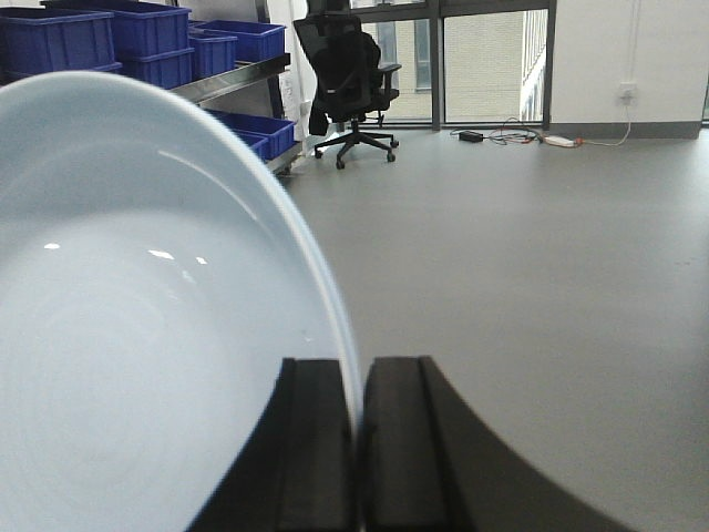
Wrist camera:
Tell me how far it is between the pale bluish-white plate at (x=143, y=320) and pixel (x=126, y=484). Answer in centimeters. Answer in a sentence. The segment joining the pale bluish-white plate at (x=143, y=320) and pixel (x=126, y=484) has a length of 4.7 centimeters.
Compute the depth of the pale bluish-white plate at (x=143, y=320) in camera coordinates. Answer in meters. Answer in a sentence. The pale bluish-white plate at (x=143, y=320) is at a depth of 0.166 meters.
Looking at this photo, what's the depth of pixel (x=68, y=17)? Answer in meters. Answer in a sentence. Along the camera's viewing axis, pixel (x=68, y=17) is 1.731 meters out.
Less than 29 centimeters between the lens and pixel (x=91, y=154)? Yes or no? yes
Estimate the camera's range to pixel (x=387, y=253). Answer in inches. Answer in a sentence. Pixel (x=387, y=253) has a depth from the camera of 95.3 inches.
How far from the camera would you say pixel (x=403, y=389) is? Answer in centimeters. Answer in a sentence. The depth of pixel (x=403, y=389) is 9.9 centimeters.
